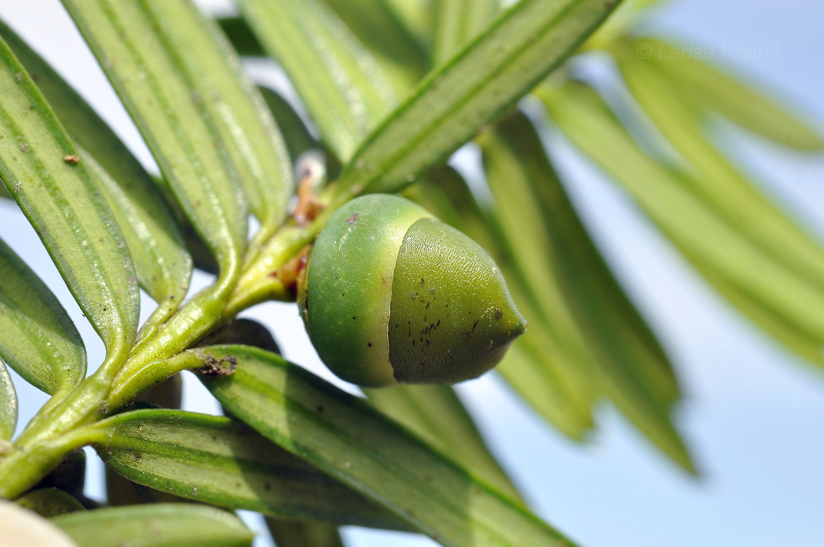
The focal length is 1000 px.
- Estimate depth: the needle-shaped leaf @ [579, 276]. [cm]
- About 4 cm.
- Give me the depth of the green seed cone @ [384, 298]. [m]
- It's 0.03 m away.
